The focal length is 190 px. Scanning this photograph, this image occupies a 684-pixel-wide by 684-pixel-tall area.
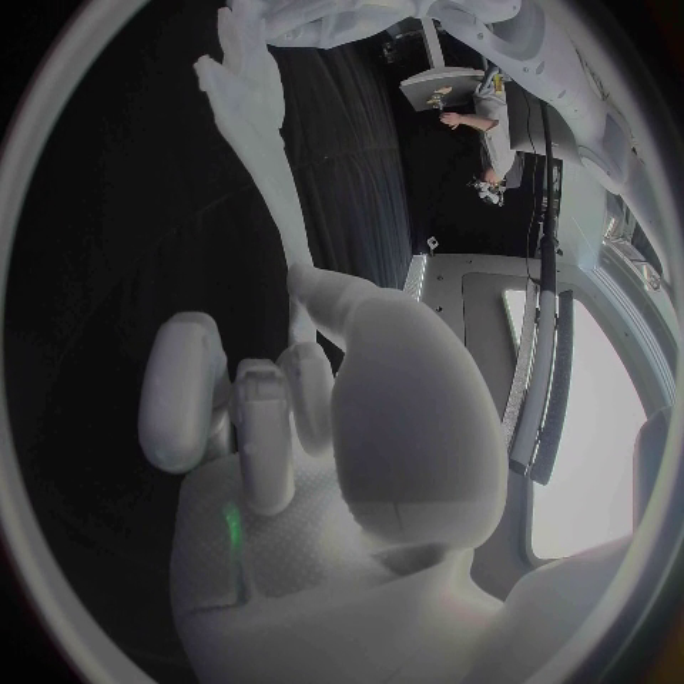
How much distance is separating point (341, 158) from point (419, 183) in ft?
5.549

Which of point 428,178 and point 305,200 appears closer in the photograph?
point 305,200

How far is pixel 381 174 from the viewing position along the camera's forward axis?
1.362 m

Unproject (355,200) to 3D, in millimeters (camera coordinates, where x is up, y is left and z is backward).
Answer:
(687, -117, -1048)

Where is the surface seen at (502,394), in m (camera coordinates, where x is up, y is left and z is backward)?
(-0.336, -1.314, -1.166)

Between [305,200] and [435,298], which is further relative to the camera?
[435,298]

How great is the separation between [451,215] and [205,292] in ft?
8.961

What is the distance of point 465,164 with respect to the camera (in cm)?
160.6

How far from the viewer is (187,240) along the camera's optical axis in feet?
1.171

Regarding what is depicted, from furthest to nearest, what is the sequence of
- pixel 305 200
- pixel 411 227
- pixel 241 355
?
pixel 411 227 > pixel 305 200 > pixel 241 355

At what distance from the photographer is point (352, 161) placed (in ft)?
3.201

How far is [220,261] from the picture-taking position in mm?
441

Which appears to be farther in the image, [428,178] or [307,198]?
[428,178]

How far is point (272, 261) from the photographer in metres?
0.594

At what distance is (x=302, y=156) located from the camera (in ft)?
2.127

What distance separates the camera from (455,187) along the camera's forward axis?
1.821m

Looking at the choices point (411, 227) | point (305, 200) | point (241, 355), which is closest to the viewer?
point (241, 355)

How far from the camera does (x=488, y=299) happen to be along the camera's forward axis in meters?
1.691

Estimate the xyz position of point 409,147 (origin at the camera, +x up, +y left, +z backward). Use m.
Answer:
(1.862, -0.880, -1.763)

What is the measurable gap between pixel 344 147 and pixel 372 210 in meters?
0.459

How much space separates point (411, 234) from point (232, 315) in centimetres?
260.5

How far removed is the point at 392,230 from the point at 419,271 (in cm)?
82.8

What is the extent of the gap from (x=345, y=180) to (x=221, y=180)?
29.43 inches
